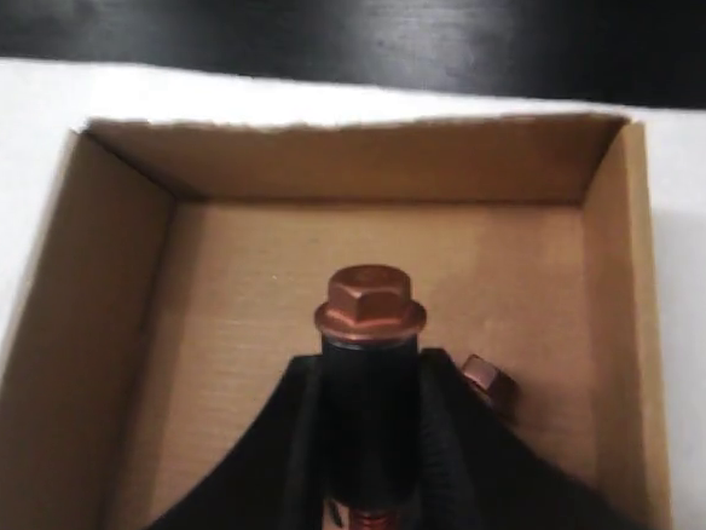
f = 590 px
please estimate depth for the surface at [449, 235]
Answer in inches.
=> ~8.6 inches
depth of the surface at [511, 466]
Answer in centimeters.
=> ~8.1 centimeters
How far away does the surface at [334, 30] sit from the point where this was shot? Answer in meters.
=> ~0.272 meters
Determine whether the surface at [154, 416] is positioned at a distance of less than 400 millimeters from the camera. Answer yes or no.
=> Yes
